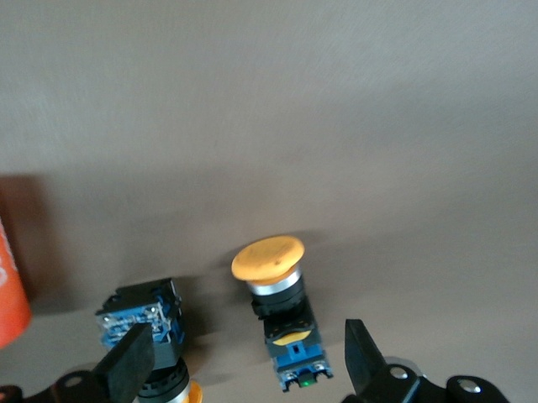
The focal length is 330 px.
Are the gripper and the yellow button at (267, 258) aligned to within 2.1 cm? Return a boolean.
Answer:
False
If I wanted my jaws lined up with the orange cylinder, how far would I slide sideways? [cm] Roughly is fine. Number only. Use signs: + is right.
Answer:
-12
